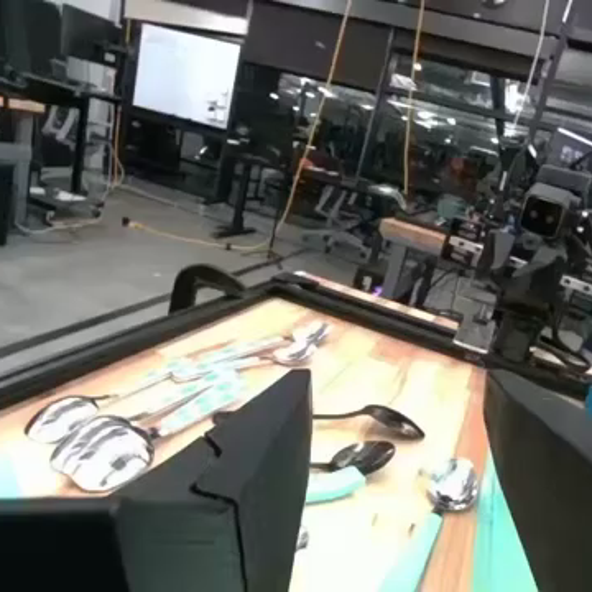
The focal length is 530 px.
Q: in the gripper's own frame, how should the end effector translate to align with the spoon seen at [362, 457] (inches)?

Left 0.1 in / down 8.2 in

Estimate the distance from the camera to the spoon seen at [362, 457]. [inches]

16.7 in

